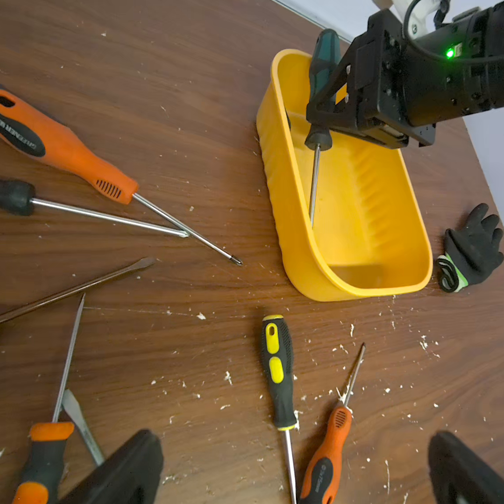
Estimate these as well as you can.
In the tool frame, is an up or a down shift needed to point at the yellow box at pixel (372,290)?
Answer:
Down.
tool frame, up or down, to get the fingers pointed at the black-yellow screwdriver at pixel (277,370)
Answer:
Down.
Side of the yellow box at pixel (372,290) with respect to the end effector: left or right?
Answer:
Right.
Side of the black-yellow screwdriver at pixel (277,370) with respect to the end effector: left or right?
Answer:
Left.
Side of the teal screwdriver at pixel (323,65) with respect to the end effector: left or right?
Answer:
Right.
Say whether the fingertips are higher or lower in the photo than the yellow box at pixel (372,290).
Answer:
Lower.
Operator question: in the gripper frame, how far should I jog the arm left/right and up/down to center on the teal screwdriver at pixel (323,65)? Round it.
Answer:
Right: 0.03 m; up: 0.12 m.
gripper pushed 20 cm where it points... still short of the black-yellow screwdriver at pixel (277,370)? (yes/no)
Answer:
No.
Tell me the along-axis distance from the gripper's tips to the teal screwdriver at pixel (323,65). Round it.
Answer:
0.28 m.
